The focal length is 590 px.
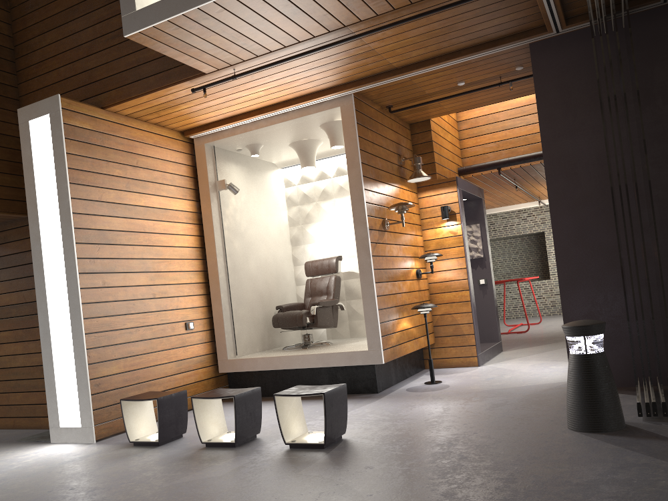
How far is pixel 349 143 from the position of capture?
5.96m

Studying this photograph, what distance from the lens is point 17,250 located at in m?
6.29

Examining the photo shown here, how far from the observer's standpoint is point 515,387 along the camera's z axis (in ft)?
17.9

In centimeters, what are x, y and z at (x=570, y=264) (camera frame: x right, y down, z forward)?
(206, 12, 514)

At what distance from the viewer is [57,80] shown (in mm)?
6026

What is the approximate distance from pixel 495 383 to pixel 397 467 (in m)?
2.73

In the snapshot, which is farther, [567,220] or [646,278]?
[567,220]

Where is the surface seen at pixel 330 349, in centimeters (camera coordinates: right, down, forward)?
(-3, 107, 635)

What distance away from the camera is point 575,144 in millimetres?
5147

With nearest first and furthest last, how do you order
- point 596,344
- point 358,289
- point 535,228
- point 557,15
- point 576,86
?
point 596,344 → point 557,15 → point 576,86 → point 358,289 → point 535,228

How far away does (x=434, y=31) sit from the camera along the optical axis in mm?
4871

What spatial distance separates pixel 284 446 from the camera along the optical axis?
4.19 metres

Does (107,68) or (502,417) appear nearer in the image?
(502,417)

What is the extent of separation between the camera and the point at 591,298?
199 inches

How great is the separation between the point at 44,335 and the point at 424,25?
4.25 meters

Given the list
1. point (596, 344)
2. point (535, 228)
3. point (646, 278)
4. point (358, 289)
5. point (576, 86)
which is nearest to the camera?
point (596, 344)

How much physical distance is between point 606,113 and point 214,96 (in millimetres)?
3522

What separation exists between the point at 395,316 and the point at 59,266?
10.7 ft

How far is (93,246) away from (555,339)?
22.2 feet

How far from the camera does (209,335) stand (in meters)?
6.64

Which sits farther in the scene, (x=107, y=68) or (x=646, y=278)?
(x=107, y=68)

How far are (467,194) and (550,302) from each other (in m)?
7.45

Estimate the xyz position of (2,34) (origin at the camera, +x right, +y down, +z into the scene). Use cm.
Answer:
(-342, -223, 624)
